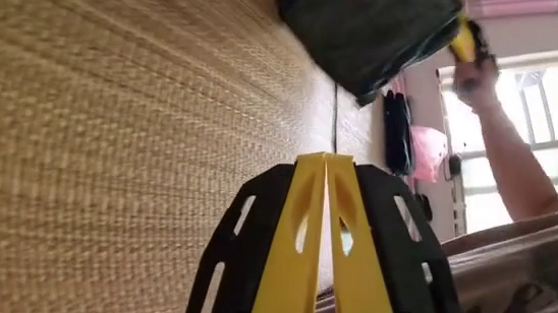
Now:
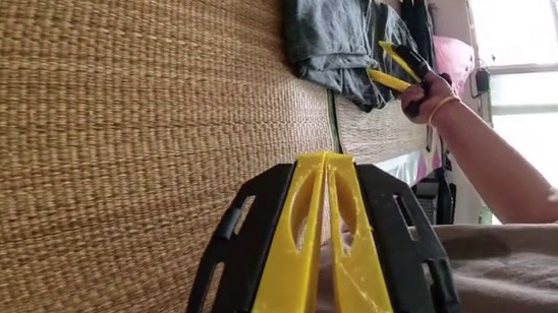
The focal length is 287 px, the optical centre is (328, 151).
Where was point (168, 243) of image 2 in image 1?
hidden
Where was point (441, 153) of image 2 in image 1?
hidden
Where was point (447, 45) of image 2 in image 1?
[423, 133]
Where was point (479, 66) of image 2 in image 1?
[451, 152]
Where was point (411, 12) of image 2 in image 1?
[394, 105]
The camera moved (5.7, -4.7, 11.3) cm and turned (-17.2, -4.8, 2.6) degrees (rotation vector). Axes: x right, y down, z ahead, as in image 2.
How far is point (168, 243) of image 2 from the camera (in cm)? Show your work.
Match in image 1: hidden, so can't triangulate
Depth ≈ 21.2 cm
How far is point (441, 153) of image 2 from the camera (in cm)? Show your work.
Match in image 1: hidden, so can't triangulate
Depth ≈ 152.7 cm
